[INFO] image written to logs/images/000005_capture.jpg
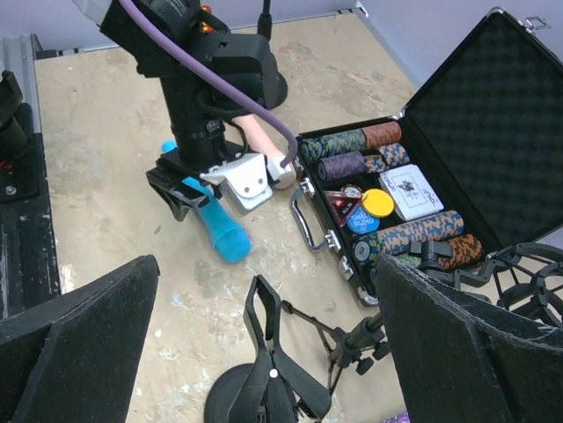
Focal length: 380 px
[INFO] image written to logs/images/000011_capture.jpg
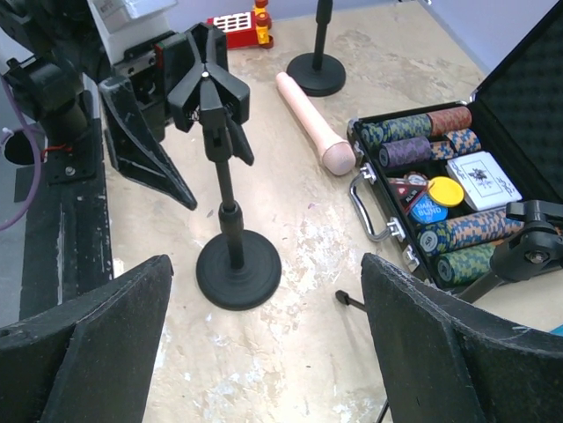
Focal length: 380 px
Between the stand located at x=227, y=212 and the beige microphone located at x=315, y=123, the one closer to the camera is the stand.
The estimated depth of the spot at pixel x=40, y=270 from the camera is 477mm.
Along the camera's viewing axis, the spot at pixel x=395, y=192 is 523mm out.
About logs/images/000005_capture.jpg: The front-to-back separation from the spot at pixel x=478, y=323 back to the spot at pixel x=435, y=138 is 564mm.
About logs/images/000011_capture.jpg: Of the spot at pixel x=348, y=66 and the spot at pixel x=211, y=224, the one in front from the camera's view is the spot at pixel x=211, y=224.
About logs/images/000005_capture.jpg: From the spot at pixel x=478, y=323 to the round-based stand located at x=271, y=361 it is 129mm.
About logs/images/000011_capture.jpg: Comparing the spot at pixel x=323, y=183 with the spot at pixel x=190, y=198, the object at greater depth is the spot at pixel x=323, y=183.
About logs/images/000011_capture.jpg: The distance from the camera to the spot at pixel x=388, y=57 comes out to 751mm.
